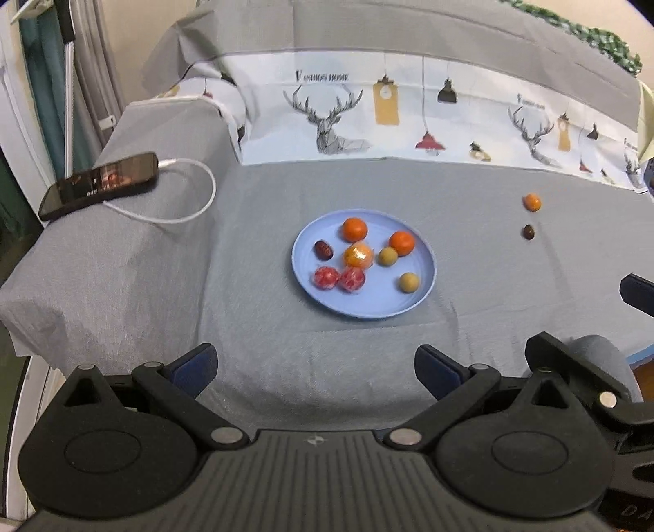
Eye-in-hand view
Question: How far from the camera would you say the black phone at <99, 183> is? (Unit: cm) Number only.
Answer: 28.0

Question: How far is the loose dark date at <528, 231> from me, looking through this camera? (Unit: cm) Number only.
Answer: 46.9

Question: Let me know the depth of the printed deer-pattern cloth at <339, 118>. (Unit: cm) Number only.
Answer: 66.0

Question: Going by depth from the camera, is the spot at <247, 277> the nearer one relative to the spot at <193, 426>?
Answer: no

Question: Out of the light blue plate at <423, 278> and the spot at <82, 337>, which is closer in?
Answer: spot at <82, 337>

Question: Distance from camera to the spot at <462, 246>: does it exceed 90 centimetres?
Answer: no

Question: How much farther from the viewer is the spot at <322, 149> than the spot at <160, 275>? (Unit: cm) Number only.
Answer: 36.0

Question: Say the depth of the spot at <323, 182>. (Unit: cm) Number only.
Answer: 56.7

